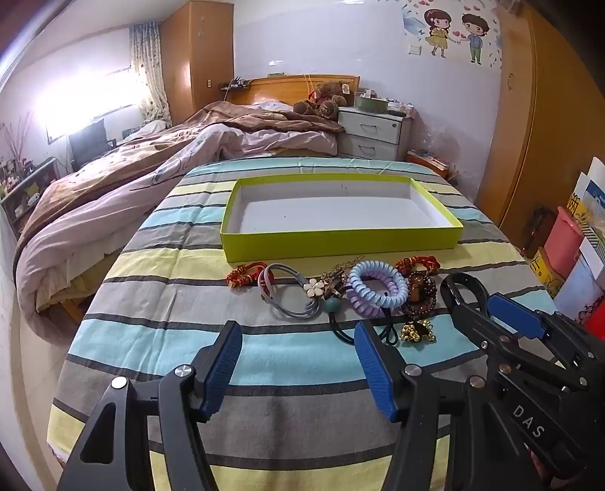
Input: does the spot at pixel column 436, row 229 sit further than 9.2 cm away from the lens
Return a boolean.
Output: True
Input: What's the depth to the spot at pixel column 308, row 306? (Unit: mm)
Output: That's 185 mm.
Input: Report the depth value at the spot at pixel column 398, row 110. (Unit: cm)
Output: It's about 110.8 cm away.
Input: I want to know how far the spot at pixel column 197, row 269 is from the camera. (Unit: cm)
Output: 21.8 cm or so.
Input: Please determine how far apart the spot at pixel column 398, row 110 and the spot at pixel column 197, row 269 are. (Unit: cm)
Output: Roughly 149.1 cm in a straight line.
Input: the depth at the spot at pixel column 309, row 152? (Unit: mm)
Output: About 1150 mm.
